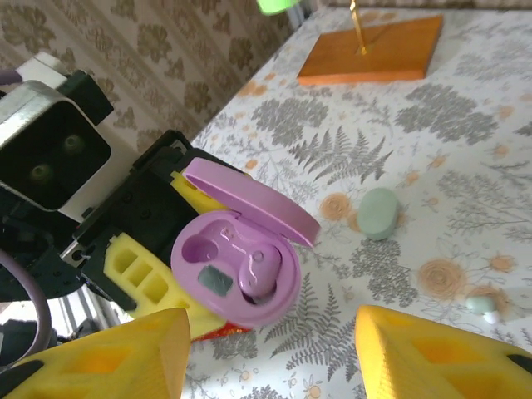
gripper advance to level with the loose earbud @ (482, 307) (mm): 143
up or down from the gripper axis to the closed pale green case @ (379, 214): down
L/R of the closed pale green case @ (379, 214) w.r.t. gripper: right
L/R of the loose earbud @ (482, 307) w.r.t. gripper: right
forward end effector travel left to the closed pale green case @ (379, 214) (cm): 24.6
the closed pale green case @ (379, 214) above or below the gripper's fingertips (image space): above
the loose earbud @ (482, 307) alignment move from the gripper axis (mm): 186 to the right, 132 down
